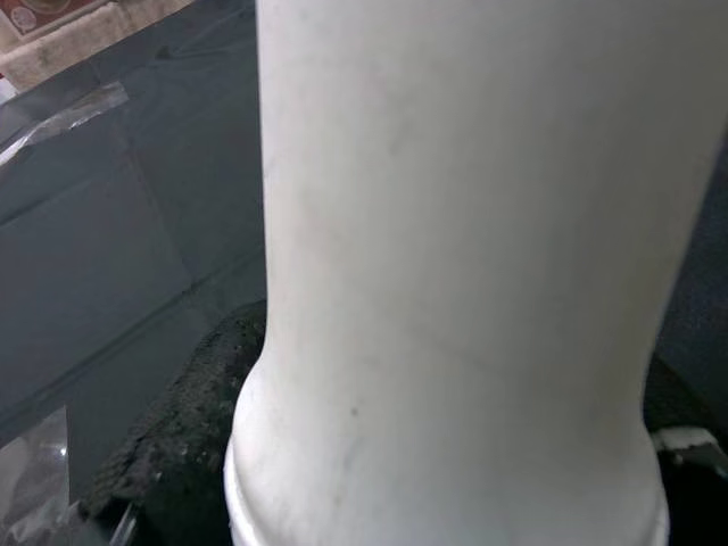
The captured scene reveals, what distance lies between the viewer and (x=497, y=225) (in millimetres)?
50

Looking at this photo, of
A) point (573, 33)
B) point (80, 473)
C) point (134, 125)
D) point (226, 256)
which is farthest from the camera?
point (134, 125)

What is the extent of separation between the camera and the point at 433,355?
5.4 centimetres

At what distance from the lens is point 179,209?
10.93 inches

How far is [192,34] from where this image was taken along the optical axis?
1.635 ft

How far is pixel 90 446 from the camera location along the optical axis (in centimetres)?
18.4

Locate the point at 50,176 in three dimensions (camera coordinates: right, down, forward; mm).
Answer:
(-261, -79, 374)

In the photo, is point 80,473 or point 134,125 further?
point 134,125

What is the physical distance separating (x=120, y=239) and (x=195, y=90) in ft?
0.578

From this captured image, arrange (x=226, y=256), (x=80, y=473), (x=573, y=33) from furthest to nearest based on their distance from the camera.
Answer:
(x=226, y=256) > (x=80, y=473) > (x=573, y=33)

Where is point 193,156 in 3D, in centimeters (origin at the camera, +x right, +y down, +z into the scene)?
(-12.1, -8.1, 31.6)

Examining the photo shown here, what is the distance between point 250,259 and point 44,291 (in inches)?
5.45

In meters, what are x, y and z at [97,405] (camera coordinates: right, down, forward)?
(-0.117, 0.057, 0.197)

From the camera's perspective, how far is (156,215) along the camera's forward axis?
0.282m

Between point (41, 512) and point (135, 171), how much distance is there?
0.761ft

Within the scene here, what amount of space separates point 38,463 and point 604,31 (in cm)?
23.4

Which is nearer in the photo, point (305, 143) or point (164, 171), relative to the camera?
point (305, 143)

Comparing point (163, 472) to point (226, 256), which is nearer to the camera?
point (163, 472)

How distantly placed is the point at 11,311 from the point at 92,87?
0.336 metres

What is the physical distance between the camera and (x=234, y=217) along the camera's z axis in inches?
10.01

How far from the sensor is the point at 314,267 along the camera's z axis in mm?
57

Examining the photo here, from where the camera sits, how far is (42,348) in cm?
23.3

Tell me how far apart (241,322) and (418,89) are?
0.161 ft
